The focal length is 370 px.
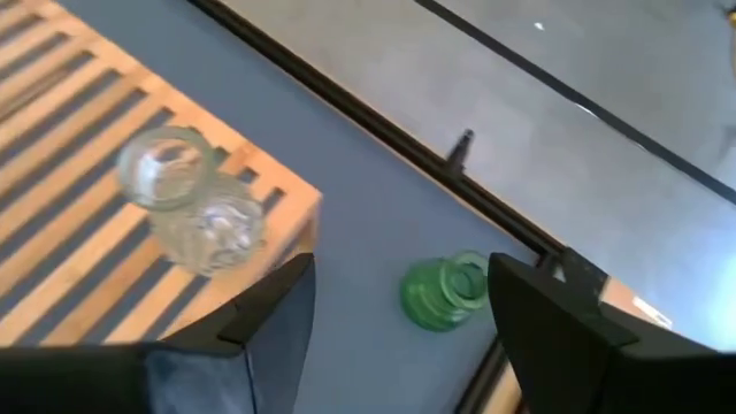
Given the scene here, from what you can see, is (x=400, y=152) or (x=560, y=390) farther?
(x=400, y=152)

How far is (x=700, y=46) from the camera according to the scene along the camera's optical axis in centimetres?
187.8

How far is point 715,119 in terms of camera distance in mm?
1729

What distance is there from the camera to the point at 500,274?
3.80 inches

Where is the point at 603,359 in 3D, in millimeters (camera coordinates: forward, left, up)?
(61, -39, -25)

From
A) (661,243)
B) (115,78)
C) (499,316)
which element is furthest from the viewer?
(661,243)

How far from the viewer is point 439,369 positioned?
0.402 m

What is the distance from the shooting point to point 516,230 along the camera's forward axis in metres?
0.464

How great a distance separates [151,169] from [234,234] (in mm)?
61

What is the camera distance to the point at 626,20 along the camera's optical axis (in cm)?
186.9

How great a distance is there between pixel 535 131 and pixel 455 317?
141.1 cm

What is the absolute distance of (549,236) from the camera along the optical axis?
0.463 meters

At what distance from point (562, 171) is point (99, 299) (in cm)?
160.6

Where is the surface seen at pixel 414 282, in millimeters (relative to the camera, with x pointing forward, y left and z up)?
(370, -48, -76)

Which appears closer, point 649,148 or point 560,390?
point 560,390

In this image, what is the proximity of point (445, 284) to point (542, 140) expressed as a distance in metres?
1.439

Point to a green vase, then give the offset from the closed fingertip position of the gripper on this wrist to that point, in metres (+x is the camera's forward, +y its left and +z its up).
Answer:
[447, 291], offset (0.191, -0.055, -0.051)

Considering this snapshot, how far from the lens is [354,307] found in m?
0.412
